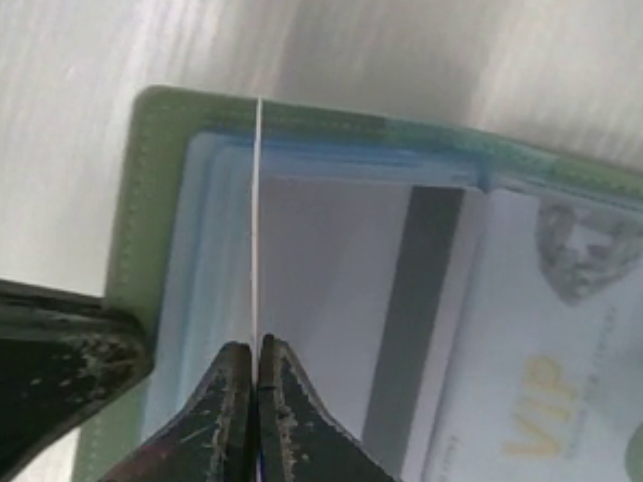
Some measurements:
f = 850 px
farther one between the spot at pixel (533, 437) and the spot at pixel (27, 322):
spot at pixel (533, 437)
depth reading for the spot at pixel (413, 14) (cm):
19.8
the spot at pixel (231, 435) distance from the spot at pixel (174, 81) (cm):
14.1
